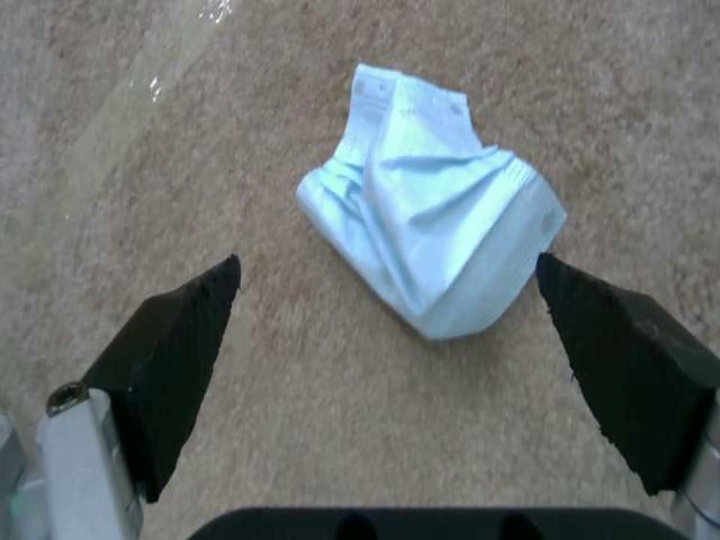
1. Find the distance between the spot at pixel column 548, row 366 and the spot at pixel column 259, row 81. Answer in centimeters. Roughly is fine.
My estimate is 21 cm.
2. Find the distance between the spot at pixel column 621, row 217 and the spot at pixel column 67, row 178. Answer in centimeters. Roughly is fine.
My estimate is 36 cm.
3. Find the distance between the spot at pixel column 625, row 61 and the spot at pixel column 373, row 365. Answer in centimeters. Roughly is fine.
My estimate is 17 cm.
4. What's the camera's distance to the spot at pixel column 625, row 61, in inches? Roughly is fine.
Approximately 7 in.
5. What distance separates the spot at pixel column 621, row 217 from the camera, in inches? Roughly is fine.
About 7 in from the camera.
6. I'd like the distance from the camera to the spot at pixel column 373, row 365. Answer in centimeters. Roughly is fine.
I'd say 19 cm.
